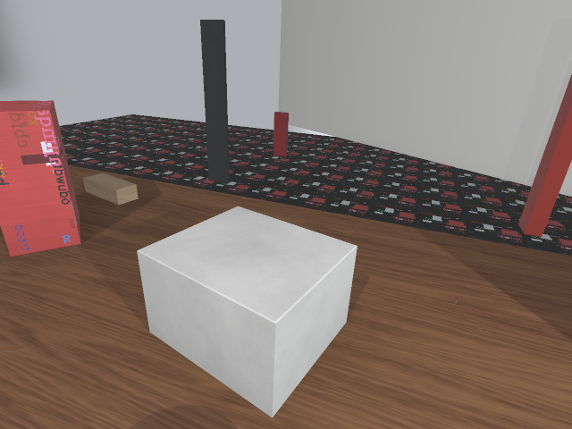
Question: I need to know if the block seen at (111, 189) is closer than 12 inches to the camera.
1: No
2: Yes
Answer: 1

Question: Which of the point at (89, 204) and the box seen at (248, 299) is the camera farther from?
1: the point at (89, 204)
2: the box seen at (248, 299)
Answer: 1

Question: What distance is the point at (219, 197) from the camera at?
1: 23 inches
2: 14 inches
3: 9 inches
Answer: 1

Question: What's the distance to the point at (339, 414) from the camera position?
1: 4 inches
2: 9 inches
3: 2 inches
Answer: 2

